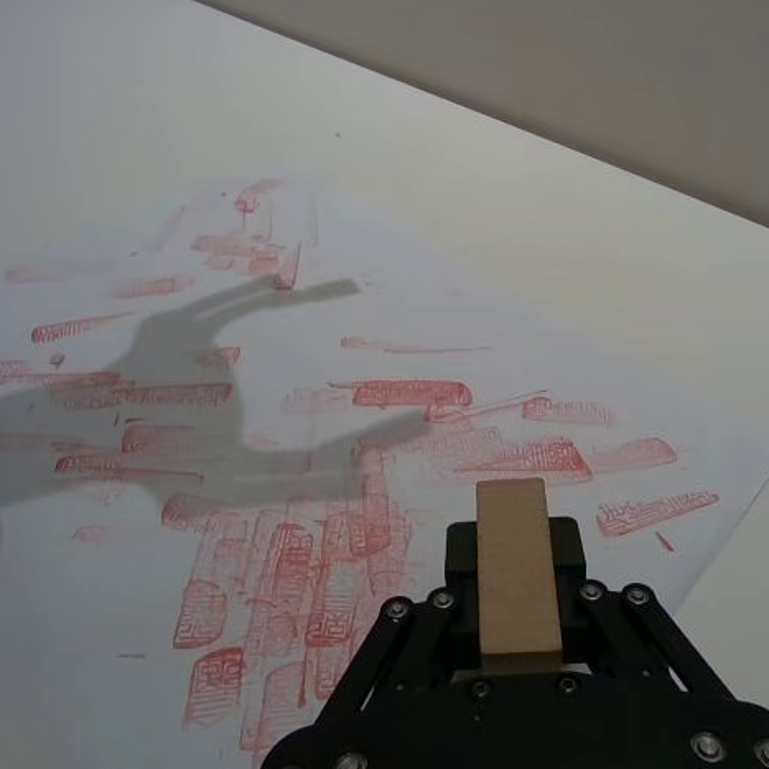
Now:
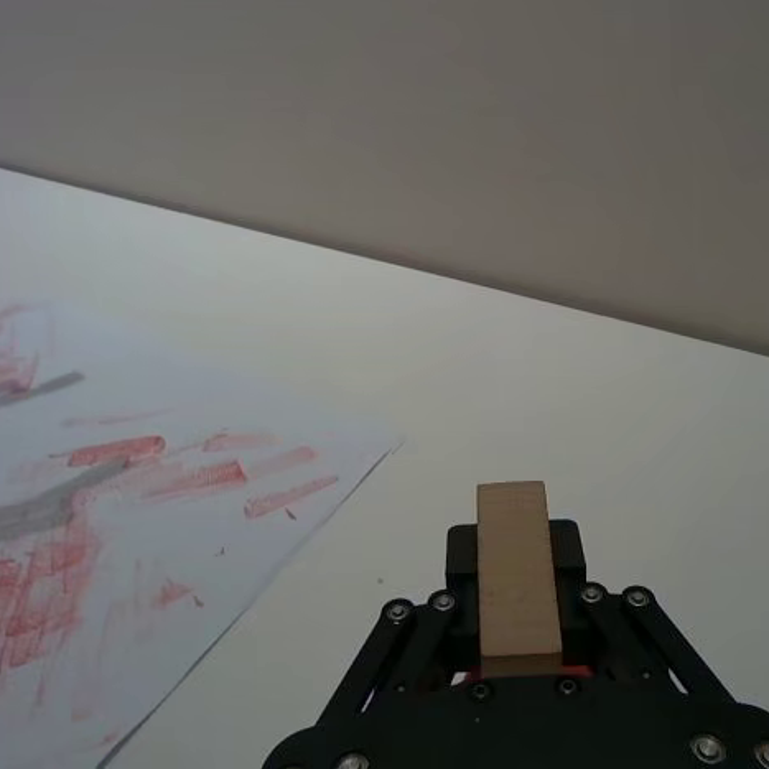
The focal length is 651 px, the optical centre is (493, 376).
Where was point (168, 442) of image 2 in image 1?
[475, 394]
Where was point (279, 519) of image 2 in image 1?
[649, 546]
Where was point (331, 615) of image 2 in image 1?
hidden
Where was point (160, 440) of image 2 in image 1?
[464, 389]
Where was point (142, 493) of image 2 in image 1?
[453, 463]
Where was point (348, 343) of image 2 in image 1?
[683, 299]
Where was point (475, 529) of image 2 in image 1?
on the gripper
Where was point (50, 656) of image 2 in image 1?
hidden
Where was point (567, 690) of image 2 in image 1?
on the gripper
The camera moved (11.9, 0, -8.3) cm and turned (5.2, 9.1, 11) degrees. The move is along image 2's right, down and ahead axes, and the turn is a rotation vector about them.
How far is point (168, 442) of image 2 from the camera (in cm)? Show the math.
Match in image 1: (475, 394)
Lens distortion: small
Corrected for the turn = (475, 394) rotated by (-5.2, -9.1, -11) degrees = (380, 467)
Parallax in x = 380 - 168 = 212 px
Pixels from centre = 380 - 493 = -113 px
Depth = (focal length × move right - pixels from centre × move ahead) / parallax = (651 × 11.9 - (-113) × (-8.3)) / 212 = (7746.9 - 937.9) / 212 = 6809 / 212 = 32.1 cm
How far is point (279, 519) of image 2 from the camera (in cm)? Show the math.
Match in image 1: (649, 546)
Lens distortion: small
Corrected for the turn = (649, 546) rotated by (-5.2, -9.1, -11) degrees = (581, 581)
Parallax in x = 581 - 279 = 302 px
Pixels from centre = 581 - 493 = 88 px
Depth = (focal length × move right - pixels from centre × move ahead) / parallax = (651 × 11.9 - 88 × (-8.3)) / 302 = (7746.9 - (-730.4)) / 302 = 8477.3 / 302 = 28.1 cm
